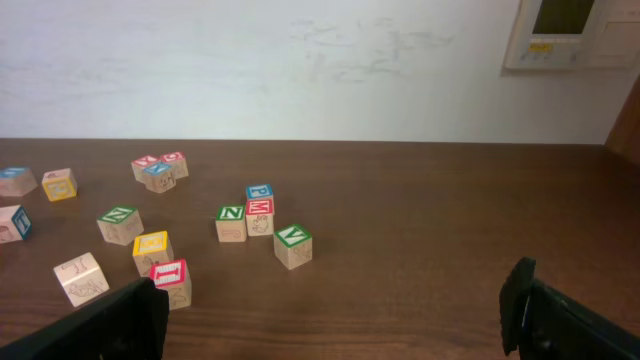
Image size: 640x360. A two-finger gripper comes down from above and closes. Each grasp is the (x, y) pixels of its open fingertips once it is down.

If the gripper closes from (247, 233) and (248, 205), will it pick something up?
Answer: No

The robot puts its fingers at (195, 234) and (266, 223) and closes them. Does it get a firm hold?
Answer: No

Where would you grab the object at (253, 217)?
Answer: [[212, 222], [282, 213]]

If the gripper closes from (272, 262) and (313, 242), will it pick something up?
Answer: Yes

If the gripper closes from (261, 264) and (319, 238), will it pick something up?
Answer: Yes

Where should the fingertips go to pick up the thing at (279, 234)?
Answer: [[266, 269], [317, 238]]

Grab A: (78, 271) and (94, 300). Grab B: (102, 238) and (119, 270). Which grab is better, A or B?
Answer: A

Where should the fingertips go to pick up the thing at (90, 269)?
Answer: [[39, 296], [121, 264]]

